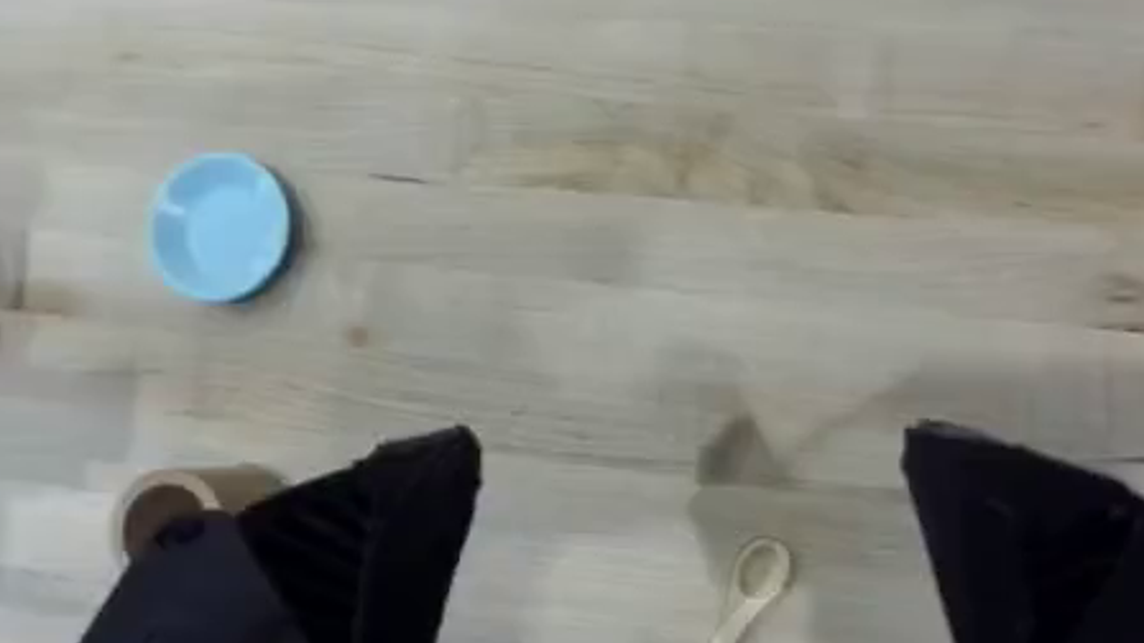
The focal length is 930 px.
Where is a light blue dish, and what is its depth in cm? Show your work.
Position in the image: (223, 223)
Edge pixels: (220, 154), (220, 302)
Apparent size = 302 - 154 = 148 px
Physical size: about 7.8 cm
Distance from the camera = focal length * physical size / apparent size = 930 * 7.8 / 148 = 49.0 cm
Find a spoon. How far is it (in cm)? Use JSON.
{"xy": [762, 572], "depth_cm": 44.8}
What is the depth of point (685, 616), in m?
0.454
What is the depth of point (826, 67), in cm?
46.1
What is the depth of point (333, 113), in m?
0.494
